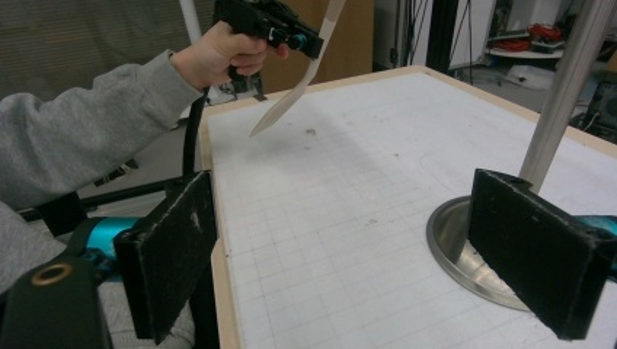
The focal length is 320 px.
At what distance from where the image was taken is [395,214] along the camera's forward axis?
358 mm

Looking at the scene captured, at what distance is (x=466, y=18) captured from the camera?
195.9cm

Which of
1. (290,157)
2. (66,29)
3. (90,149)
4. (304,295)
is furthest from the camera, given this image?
(66,29)

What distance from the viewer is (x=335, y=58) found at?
208.1 centimetres

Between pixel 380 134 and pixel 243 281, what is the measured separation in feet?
1.07

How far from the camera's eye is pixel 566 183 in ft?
1.23

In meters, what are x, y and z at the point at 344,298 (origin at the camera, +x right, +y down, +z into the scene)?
(0.031, 0.109, 0.275)

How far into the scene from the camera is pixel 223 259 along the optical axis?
0.33 metres

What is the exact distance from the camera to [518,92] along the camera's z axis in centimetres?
243.9

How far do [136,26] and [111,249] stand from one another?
108.08 inches

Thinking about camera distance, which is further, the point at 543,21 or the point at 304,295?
the point at 543,21

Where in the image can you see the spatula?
(296, 98)

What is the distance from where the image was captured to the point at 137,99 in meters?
0.40

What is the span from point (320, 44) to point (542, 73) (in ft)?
9.95

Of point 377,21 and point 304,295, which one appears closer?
point 304,295

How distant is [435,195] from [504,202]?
323 millimetres

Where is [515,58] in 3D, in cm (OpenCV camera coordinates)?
(191.7, -106.3, 289.8)

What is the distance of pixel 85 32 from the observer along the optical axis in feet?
7.26
